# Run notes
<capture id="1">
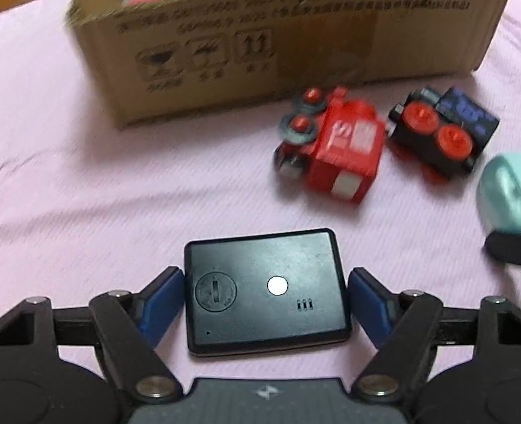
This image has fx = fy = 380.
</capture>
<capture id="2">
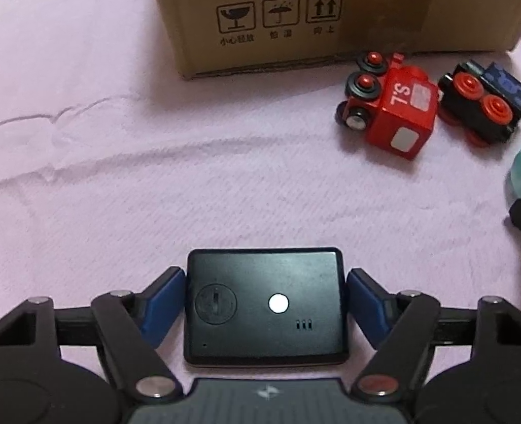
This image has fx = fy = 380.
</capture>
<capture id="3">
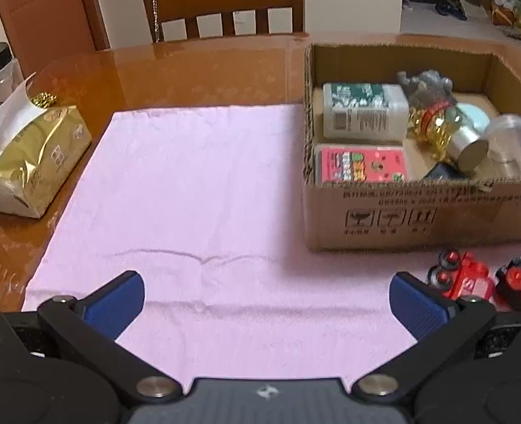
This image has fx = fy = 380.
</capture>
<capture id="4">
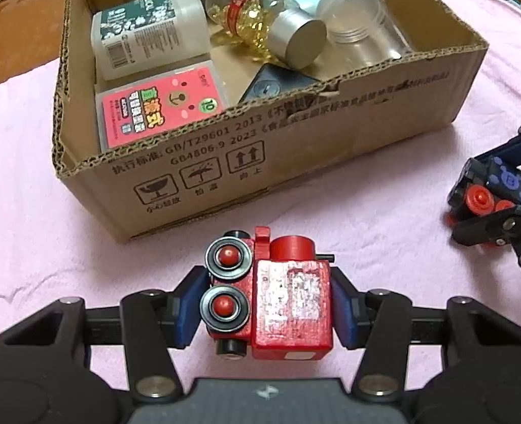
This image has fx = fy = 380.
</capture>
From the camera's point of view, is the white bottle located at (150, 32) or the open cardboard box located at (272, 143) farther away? The white bottle.
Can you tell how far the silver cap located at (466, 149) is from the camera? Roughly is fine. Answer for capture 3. 30 centimeters.
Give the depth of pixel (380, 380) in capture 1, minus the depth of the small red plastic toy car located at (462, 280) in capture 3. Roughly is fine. -18 centimeters.
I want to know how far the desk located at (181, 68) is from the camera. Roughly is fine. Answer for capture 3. 55 centimeters.
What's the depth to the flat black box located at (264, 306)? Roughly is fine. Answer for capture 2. 15 centimeters.
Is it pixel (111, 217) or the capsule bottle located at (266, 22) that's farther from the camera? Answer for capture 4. The capsule bottle located at (266, 22).
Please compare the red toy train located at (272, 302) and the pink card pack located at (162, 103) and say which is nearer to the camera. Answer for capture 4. The red toy train.
